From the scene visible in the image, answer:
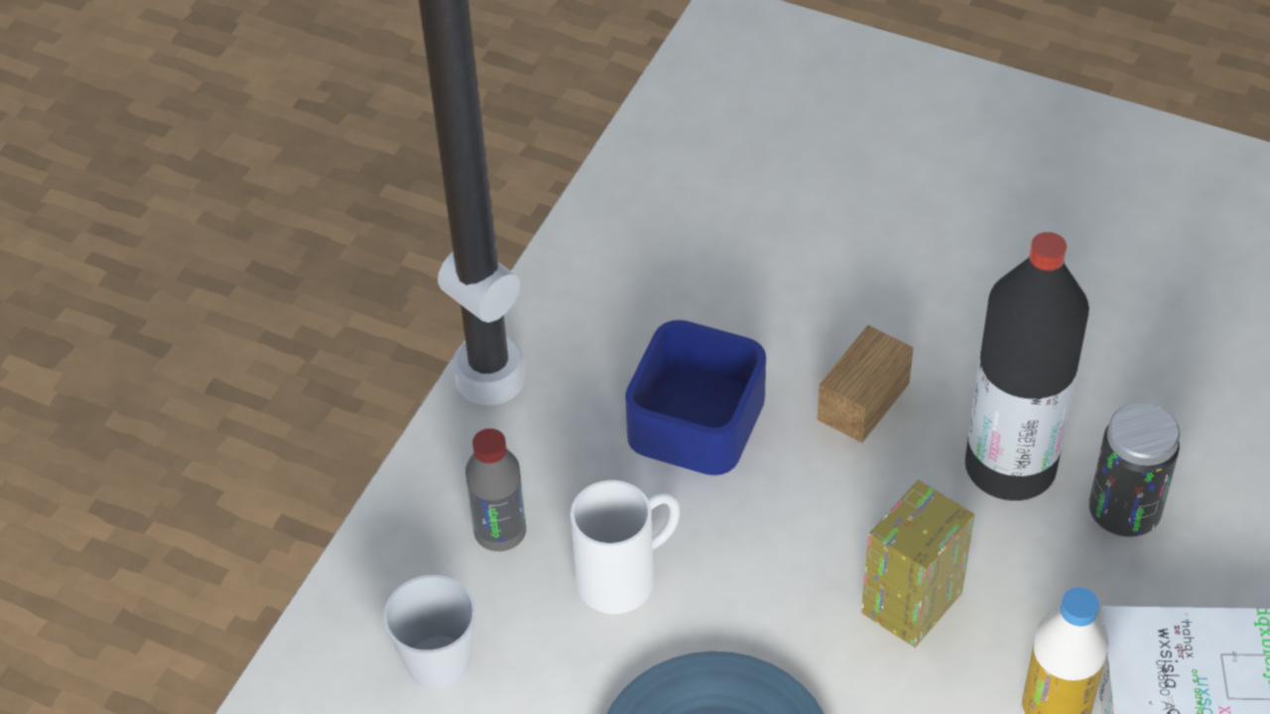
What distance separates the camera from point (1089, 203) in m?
2.350

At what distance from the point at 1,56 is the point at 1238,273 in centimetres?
209.5

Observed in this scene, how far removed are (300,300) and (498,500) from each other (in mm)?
1247

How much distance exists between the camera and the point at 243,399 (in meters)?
3.090

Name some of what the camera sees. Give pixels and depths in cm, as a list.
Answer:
- jar (1134, 469): 199.7 cm
- bottle (1026, 374): 196.5 cm

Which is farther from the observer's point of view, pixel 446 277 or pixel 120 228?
pixel 120 228

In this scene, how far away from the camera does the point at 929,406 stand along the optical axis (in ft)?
7.167

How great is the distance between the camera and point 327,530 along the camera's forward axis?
294.6cm

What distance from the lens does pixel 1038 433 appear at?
2.031 meters

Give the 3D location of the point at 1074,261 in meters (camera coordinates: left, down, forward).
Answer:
(-0.452, -0.099, 2.300)

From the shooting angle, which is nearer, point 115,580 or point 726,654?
point 726,654

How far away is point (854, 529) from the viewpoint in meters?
2.094

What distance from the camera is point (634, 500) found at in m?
2.009

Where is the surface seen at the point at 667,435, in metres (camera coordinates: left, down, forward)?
(-0.031, 0.075, 2.114)

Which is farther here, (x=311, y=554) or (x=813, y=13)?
(x=311, y=554)

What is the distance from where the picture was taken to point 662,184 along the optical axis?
238.4 centimetres

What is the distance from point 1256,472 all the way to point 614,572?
0.629 m

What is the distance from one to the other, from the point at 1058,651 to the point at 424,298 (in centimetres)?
153.5
